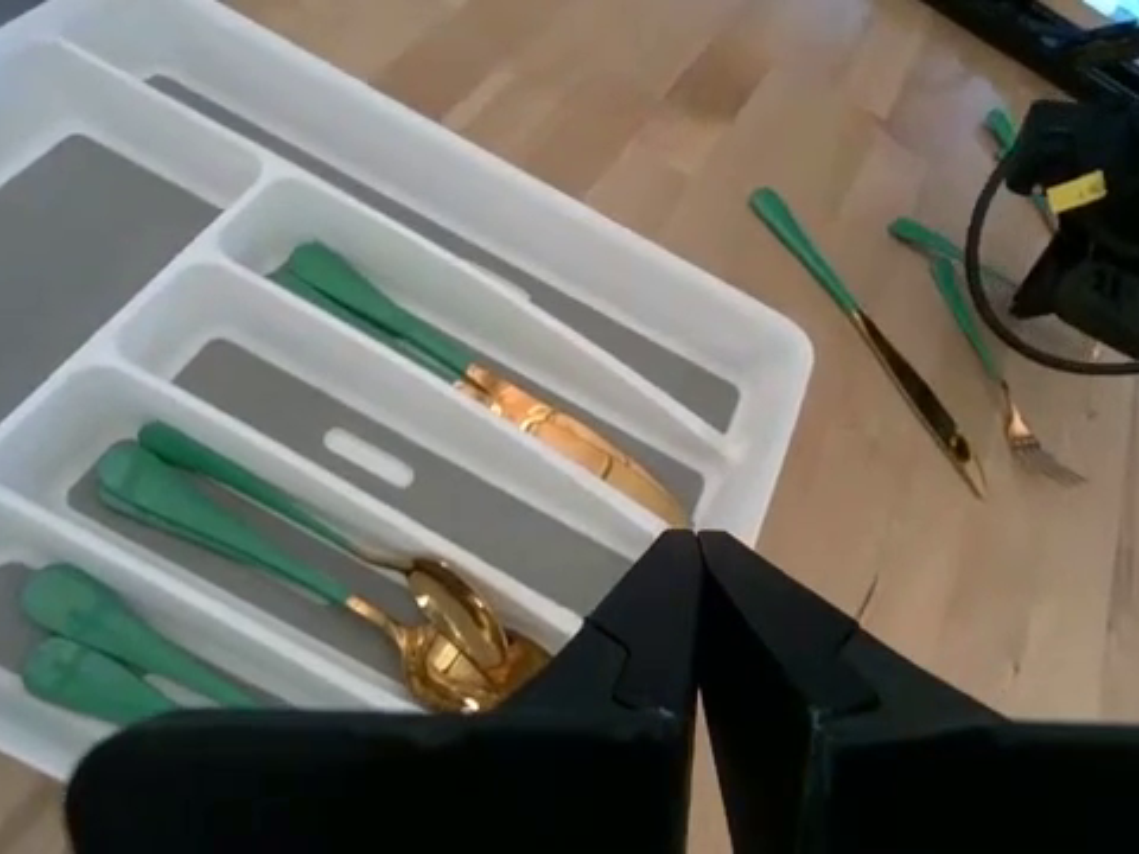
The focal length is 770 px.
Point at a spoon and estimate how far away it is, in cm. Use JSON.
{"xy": [447, 601], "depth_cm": 30.2}
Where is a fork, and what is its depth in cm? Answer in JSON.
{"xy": [1033, 454], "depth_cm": 46.6}
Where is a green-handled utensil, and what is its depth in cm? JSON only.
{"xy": [79, 679], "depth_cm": 26.6}
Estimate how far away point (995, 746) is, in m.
0.035
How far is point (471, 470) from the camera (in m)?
0.354
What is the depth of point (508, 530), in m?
0.347
